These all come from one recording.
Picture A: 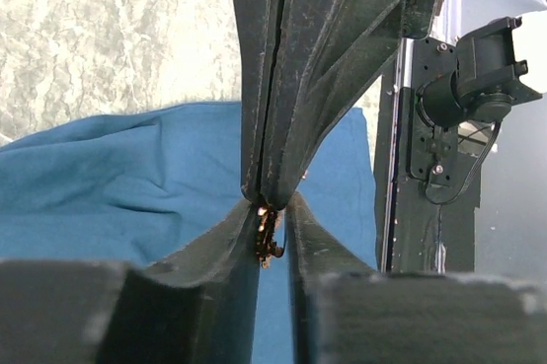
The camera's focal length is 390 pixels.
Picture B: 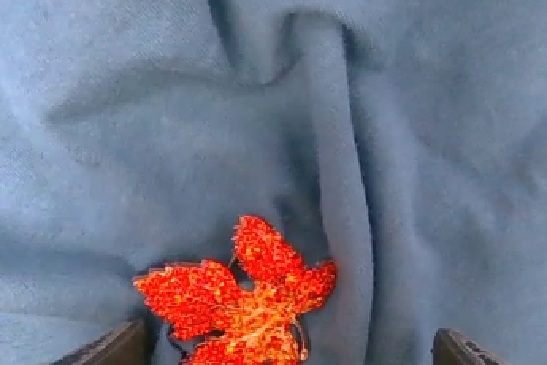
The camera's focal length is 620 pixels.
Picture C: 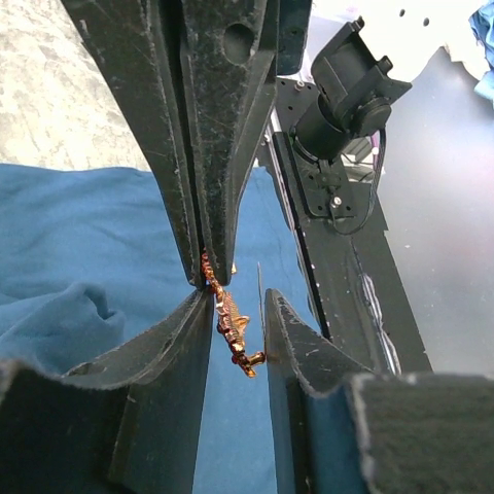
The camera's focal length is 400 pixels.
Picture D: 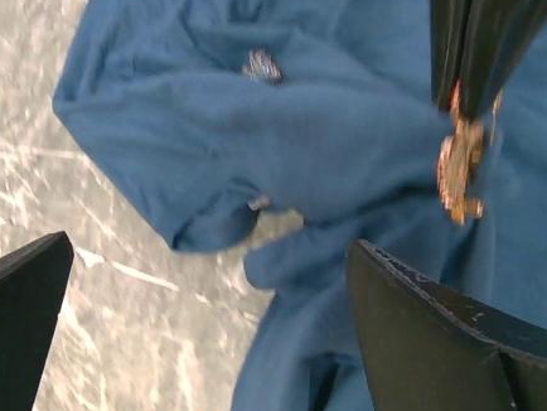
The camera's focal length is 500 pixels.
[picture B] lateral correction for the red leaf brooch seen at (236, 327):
Left.
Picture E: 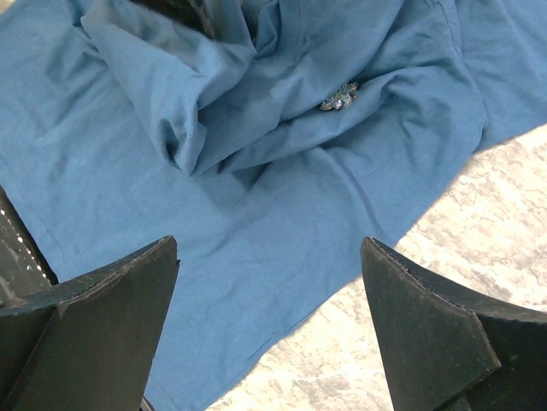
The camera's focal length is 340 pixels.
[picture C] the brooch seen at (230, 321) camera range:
12.6 cm.
